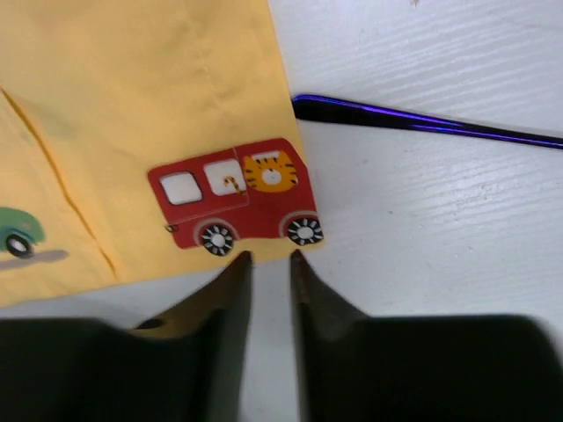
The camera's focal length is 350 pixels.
Query: how far apart the spot at (x=354, y=42) and the purple utensil at (x=422, y=119)
Result: 44 mm
Query: How far into the scene is the spot at (x=81, y=47), counting from the camera?
Result: 152 mm
Query: How far back from the lens is the purple utensil at (x=422, y=119)?
Result: 150 mm
Query: What is the Euclidean distance between the spot at (x=394, y=258) and the spot at (x=437, y=218)?
Result: 30 mm
Query: From the viewpoint of this shot, is the spot at (x=437, y=218) under 350 mm away? True or false?
Result: true
